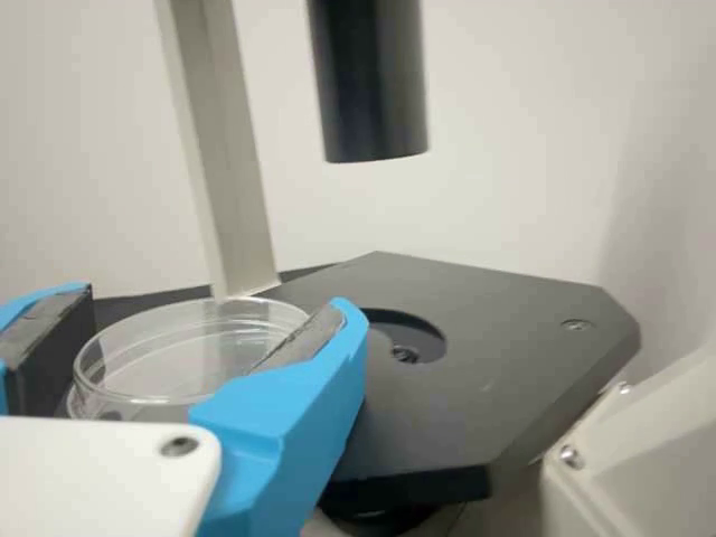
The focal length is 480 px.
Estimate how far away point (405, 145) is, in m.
0.176
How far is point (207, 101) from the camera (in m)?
0.274
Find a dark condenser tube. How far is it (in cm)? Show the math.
Position in the image: (366, 39)
Endpoints: (318, 81), (423, 75)
Span in the image = sqrt((423 - 318)^2 + (81 - 75)^2) = 105 px
Actual span ≈ 3.8 cm
Distance = focal length * actual span / span in the image = 480 * 3.8 / 105 = 17.4 cm
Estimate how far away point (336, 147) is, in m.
0.181
